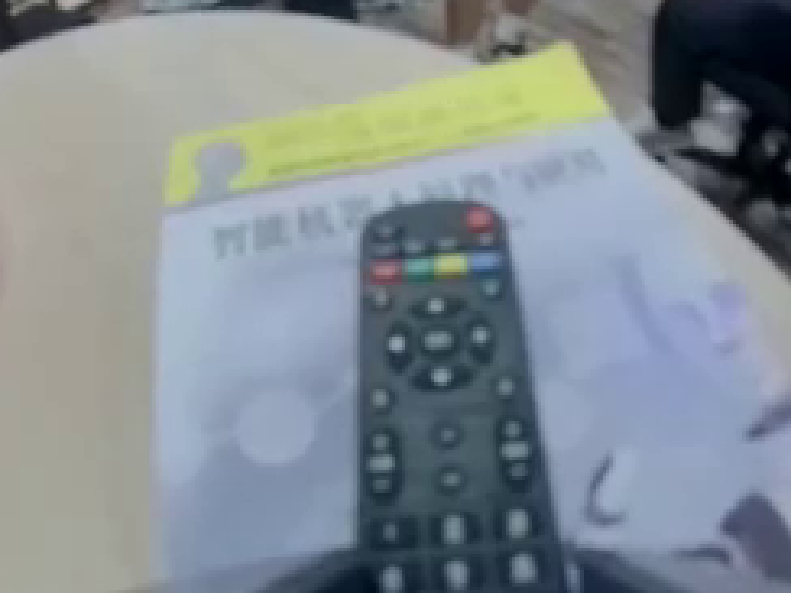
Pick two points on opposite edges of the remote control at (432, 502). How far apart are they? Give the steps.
Physical span ≈ 4.1 cm
Opposite edges: (359, 505), (550, 498)
Span in the image = √((550 - 359)² + (505 - 498)²) = 191 px
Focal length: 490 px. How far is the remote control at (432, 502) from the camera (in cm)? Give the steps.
Distance = focal length · physical span / span in the image = 490 · 4.1 / 191 = 10.5 cm
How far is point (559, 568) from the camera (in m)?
0.093
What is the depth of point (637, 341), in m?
0.141
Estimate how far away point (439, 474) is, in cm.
10.3
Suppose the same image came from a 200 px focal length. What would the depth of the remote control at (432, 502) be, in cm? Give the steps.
Distance = focal length · physical span / span in the image = 200 · 4.1 / 191 = 4.3 cm
